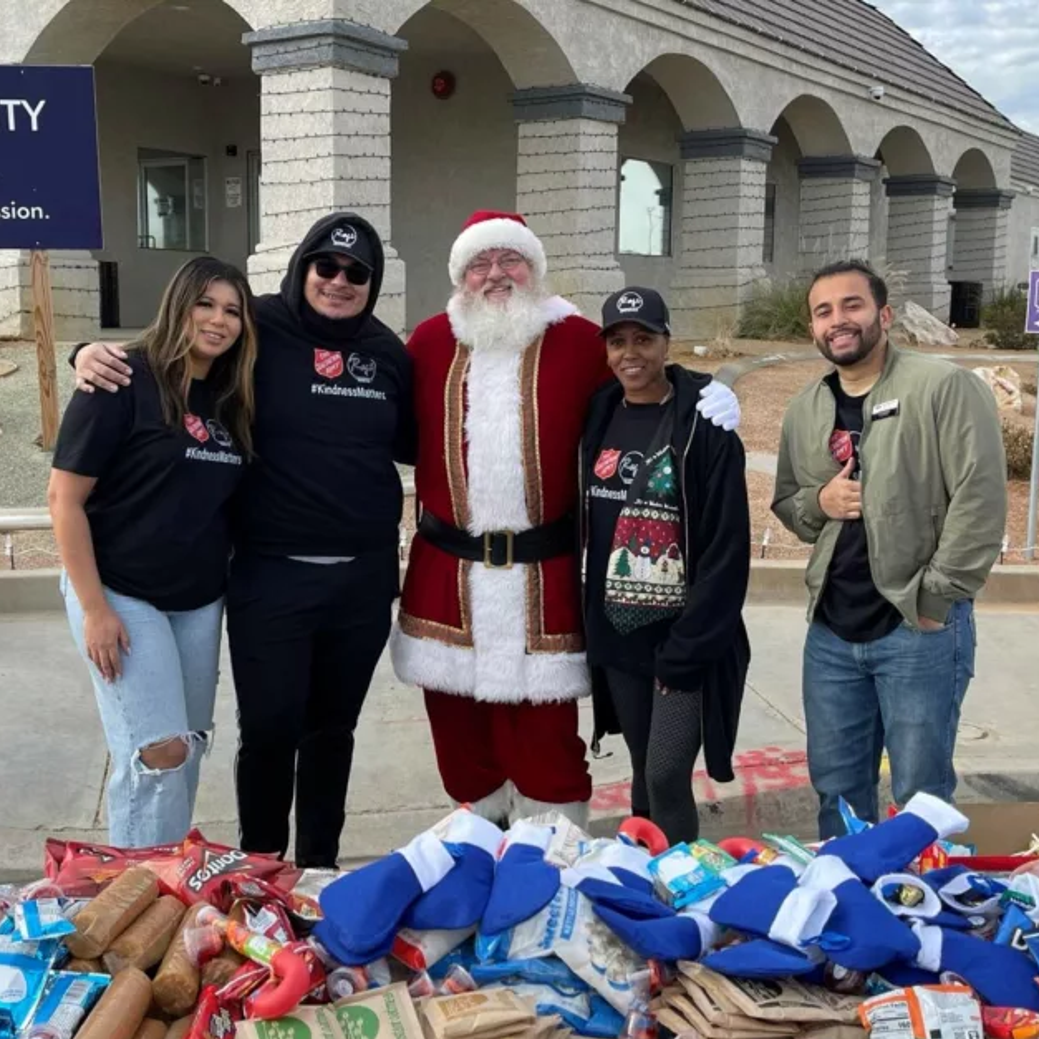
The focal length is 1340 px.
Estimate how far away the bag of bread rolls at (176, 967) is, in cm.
237.3
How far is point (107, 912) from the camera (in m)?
2.48
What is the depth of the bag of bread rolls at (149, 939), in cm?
246.5
